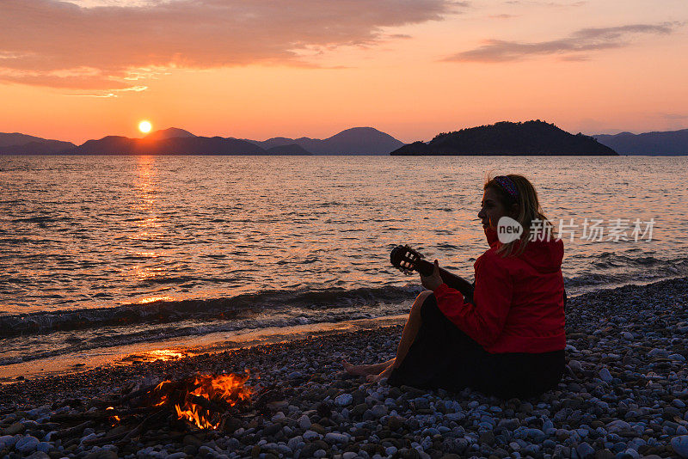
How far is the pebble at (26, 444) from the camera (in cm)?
502.0
